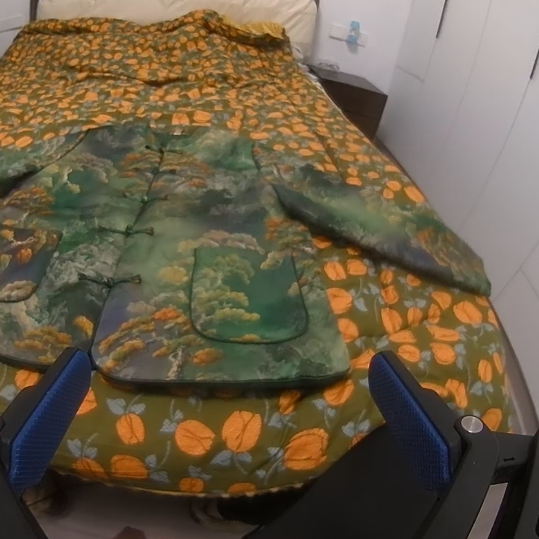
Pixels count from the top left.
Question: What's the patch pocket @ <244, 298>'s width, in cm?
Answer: 14.3 cm

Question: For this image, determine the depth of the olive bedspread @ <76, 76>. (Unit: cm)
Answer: 114.9 cm

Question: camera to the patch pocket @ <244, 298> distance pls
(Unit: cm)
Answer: 40.3 cm

